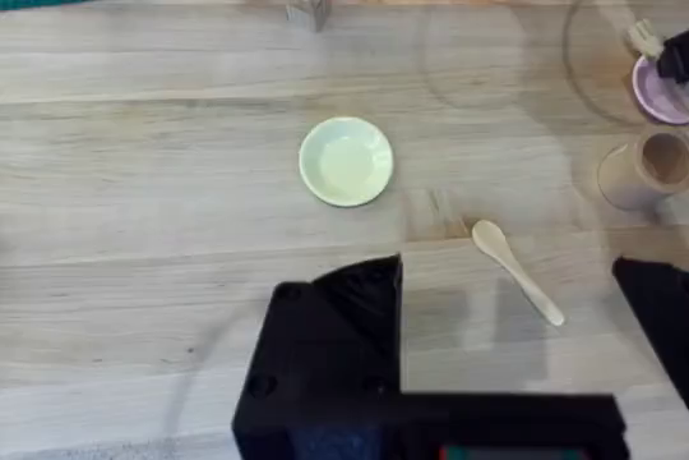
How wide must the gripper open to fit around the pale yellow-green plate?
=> around 79 millimetres
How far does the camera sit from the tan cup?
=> around 407 millimetres
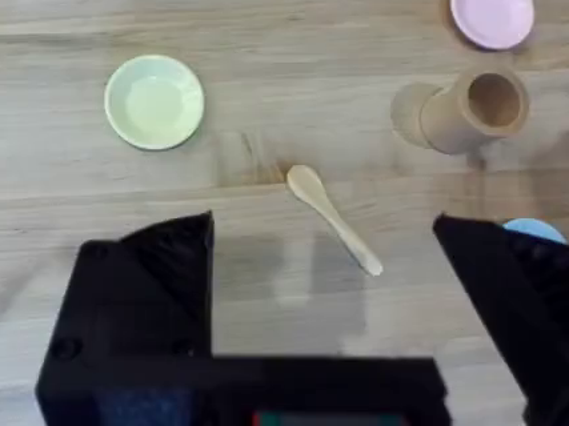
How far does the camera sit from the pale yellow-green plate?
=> around 400 millimetres
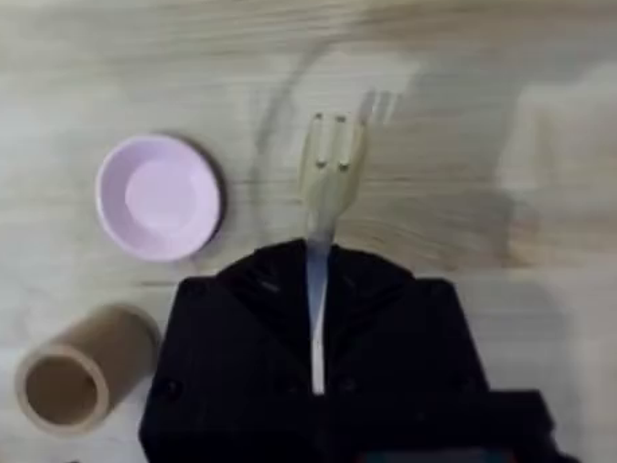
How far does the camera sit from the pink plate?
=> around 304 millimetres
